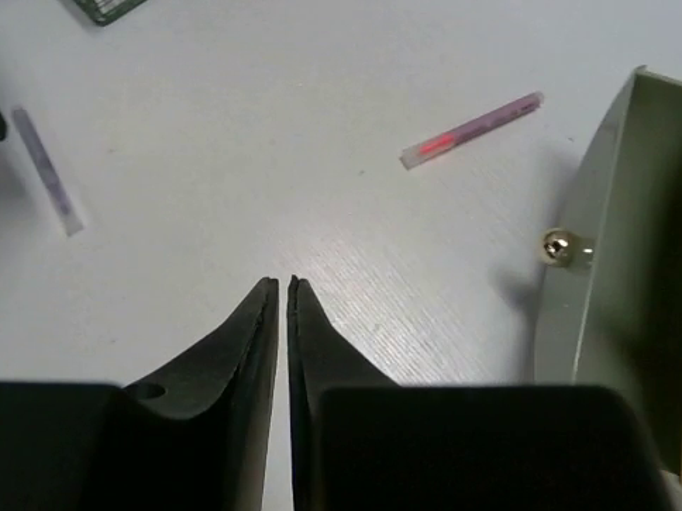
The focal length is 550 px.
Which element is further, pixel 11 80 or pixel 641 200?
pixel 11 80

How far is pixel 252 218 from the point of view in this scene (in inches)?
15.30

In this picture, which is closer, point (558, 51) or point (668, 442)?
point (668, 442)

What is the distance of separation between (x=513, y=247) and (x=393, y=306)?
9.5 cm

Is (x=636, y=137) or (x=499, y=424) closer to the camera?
(x=499, y=424)

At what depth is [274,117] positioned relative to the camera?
41.7cm

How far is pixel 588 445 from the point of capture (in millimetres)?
34

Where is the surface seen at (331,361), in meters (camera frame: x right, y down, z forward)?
(-0.002, 0.017, 0.092)

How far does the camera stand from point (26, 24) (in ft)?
1.440

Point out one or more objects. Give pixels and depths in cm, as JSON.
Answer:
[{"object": "pink pen", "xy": [472, 131], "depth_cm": 41.7}]

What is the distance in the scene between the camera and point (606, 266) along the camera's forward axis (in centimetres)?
28.9

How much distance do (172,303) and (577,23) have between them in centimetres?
39.2

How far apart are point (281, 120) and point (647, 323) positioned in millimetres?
275

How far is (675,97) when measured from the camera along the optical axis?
1.052 feet

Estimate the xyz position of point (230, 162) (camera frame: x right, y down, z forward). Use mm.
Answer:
(-82, -69, 403)

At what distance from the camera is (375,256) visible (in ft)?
1.256

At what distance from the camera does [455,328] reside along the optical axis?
1.207ft

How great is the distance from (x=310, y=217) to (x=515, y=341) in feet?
0.522
